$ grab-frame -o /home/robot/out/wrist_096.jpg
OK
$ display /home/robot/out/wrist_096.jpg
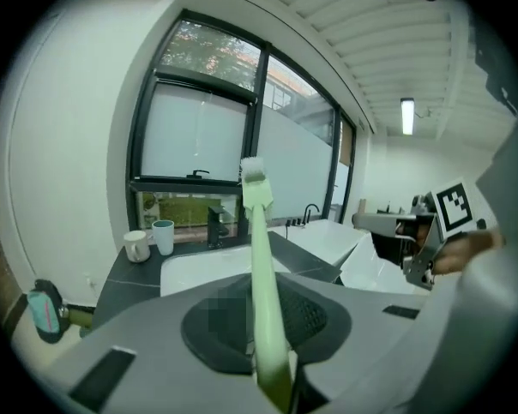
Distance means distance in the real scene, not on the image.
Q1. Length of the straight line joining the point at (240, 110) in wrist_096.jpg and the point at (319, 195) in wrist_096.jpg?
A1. 2.01 meters.

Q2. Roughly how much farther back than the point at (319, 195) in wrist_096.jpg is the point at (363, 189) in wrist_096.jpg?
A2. 0.61 meters.

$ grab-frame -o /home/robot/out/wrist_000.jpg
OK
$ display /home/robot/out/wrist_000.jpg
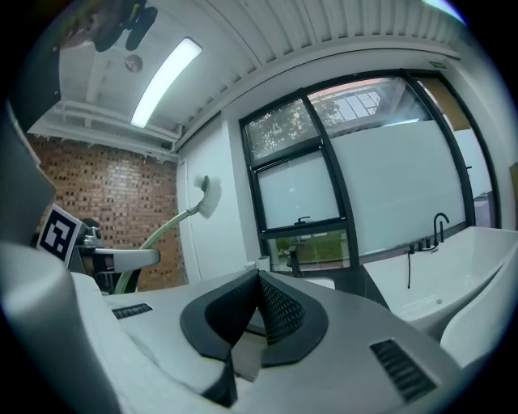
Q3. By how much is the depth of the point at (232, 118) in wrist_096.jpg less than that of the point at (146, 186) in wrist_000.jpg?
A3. 0.67 meters.

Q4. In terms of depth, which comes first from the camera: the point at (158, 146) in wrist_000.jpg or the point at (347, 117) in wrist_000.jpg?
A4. The point at (347, 117) in wrist_000.jpg.

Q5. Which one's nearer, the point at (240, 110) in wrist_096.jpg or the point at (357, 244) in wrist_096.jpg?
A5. The point at (240, 110) in wrist_096.jpg.

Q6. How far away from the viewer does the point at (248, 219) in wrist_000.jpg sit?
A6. 1.54 meters.

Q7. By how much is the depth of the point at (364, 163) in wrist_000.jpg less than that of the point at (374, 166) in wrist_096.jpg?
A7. 1.92 meters.

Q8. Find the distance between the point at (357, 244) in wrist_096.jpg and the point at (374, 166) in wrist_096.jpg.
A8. 3.23 meters.

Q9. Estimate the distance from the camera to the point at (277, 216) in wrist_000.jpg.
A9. 1.57 meters.

